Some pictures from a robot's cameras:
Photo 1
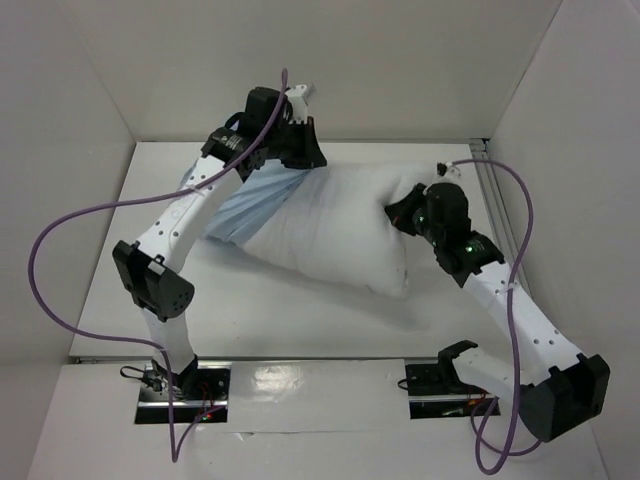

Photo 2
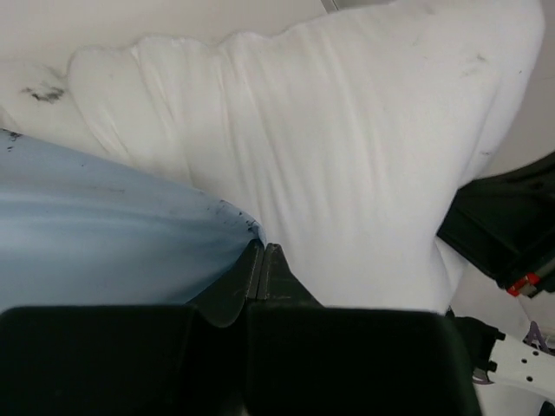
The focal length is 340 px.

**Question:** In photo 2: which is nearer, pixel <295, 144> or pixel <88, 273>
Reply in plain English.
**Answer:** The closer one is pixel <88, 273>.

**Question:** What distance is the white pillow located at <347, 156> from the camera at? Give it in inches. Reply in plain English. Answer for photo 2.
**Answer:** 7.6 in.

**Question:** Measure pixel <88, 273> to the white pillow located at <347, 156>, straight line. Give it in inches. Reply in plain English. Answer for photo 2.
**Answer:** Roughly 5.8 in in a straight line.

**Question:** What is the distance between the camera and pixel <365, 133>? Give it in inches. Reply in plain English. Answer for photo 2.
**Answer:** 7.7 in, roughly.

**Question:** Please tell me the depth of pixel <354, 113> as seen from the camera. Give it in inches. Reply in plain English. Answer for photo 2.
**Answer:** About 7.6 in from the camera.

